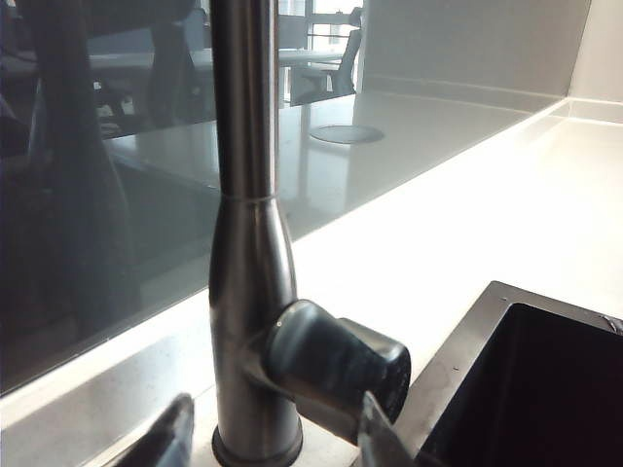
From the fingertips, the distance to the round steel disc at <345, 133> comes to 13 inches.
From the fingertips, the distance to the faucet at <249, 243> comes to 4 inches.
From the fingertips, the distance to the lever handle at <337, 366> comes to 3 inches.
